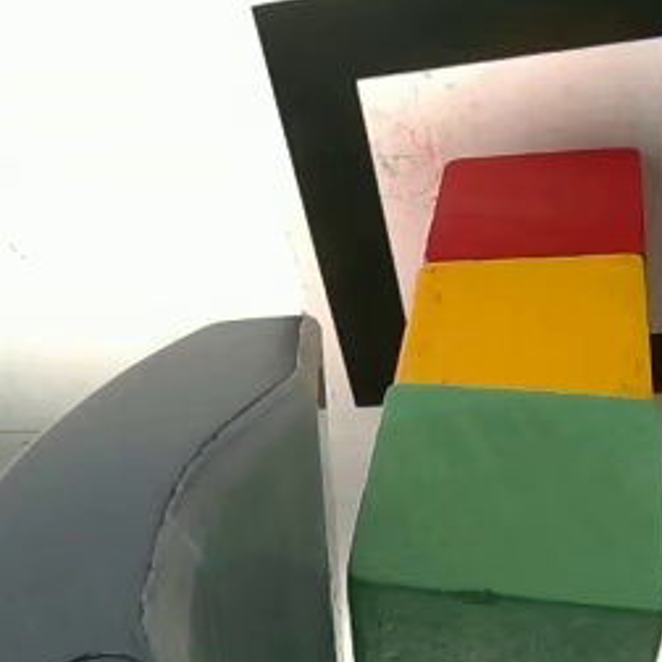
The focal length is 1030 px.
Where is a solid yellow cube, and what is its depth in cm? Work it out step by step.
Location: (558, 327)
Opposite edges: (412, 312), (648, 327)
Size in pixels = √((648 − 412)² + (327 − 312)²) = 236 px
Actual size ≈ 3.9 cm
Depth = focal length × actual size ÷ size in pixels = 1030 × 3.9 ÷ 236 = 17.0 cm
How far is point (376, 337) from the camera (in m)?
0.26
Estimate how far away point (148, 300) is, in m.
0.26
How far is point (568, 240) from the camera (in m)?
0.19
